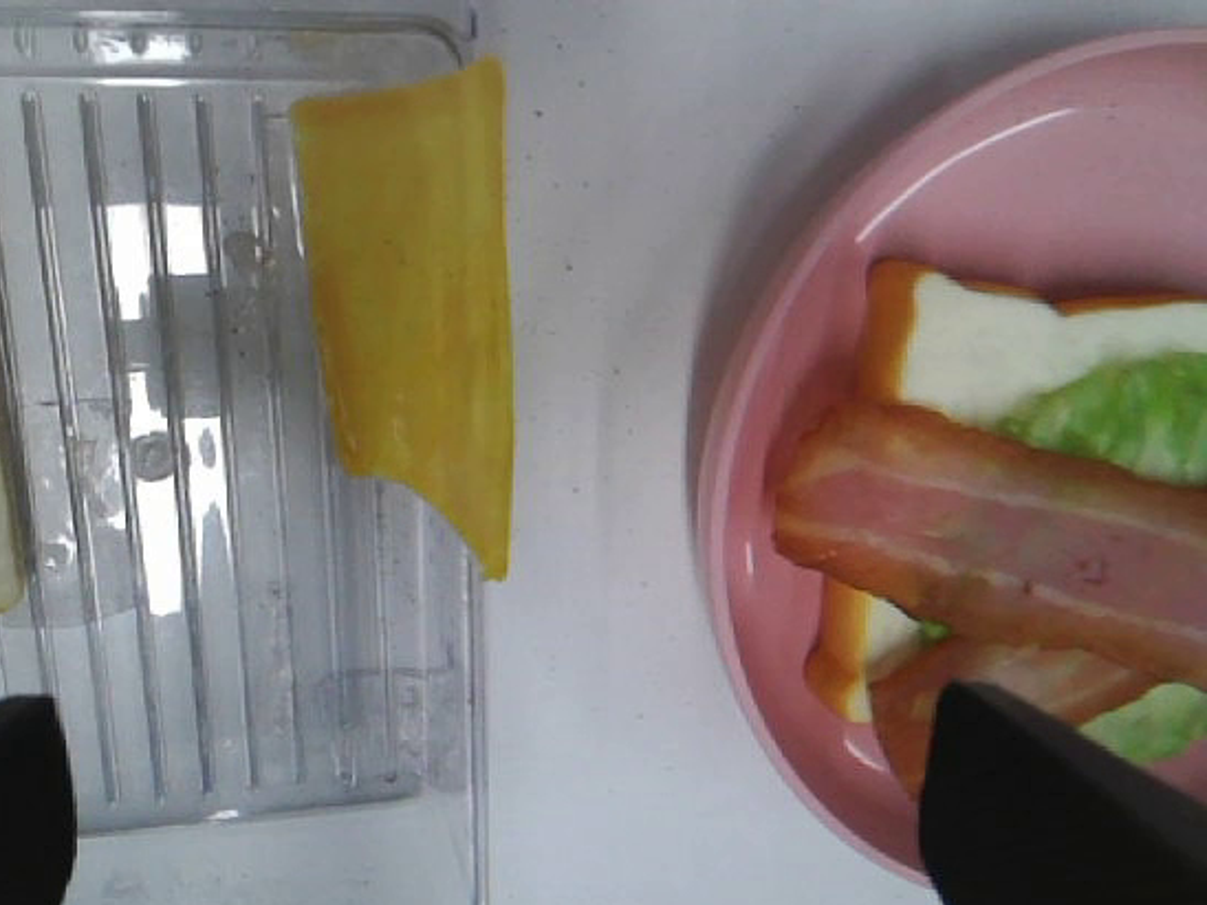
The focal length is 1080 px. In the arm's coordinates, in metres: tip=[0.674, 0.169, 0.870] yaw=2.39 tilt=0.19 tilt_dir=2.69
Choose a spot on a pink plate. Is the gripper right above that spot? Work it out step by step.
Pink plate: pixel (1058, 181)
Going straight down, the gripper lands at: (386, 460)
Gap right in the picture: about 0.159 m
Gap up in the picture: about 0.060 m
Picture right, in the arm's axes = (cos(yaw), sin(yaw)) = (cos(2.39), sin(2.39)) = (-0.731, 0.683)
Picture up, in the arm's axes = (-sin(yaw), cos(yaw)) = (-0.683, -0.731)
Move = gap right * picture right + gap up * picture up = 0.159 * (-0.731, 0.683) + 0.060 * (-0.683, -0.731) = (-0.157, 0.065) m
Target = tip + move = (0.674, 0.169) + (-0.157, 0.065) = (0.517, 0.234) m
Length of the move = sqrt((-0.157)^2 + 0.065^2) = 0.170 m
Lined up (within 0.02 m)? 0.170 >= 0.02, so no
